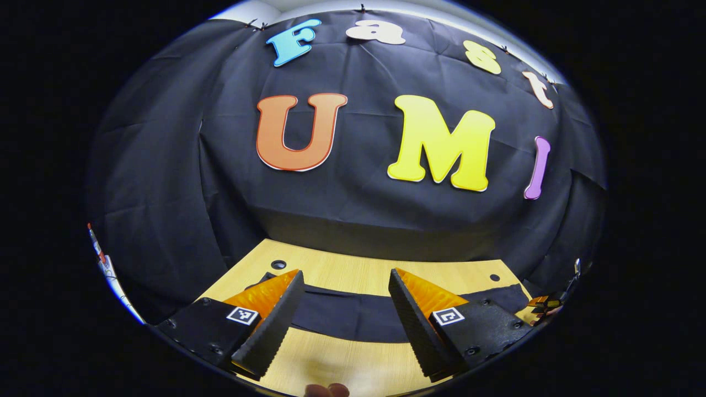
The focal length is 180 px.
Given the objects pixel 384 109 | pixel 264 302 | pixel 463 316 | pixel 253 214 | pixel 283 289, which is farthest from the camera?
pixel 253 214

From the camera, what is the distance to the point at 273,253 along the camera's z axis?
0.602 metres

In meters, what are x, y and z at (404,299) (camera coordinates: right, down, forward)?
(0.036, 0.075, 0.099)

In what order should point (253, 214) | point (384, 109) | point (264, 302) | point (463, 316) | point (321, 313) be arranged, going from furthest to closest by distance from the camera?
point (253, 214) → point (384, 109) → point (321, 313) → point (264, 302) → point (463, 316)

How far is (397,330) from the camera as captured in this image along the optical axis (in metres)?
0.309

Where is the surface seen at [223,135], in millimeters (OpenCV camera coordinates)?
(-484, -283, 495)

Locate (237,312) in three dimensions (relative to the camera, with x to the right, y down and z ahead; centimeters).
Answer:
(-6.0, 6.7, 6.1)

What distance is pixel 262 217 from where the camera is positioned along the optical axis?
0.615 meters

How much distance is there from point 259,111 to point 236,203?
415mm

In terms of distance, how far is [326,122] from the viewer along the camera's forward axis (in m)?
0.487

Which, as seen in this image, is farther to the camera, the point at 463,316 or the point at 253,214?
the point at 253,214

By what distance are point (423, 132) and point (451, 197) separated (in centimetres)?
24.4

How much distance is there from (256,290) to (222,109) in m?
0.741

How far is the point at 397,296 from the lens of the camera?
0.115 meters

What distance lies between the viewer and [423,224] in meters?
0.538

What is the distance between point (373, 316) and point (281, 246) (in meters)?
0.467

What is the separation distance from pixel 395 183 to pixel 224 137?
25.41 inches

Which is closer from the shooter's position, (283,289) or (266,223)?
(283,289)

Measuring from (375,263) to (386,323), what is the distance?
0.298 m

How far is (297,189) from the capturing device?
551 millimetres

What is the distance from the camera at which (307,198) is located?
55.6 cm

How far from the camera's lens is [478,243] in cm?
55.0

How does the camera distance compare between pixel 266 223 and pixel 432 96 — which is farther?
pixel 266 223
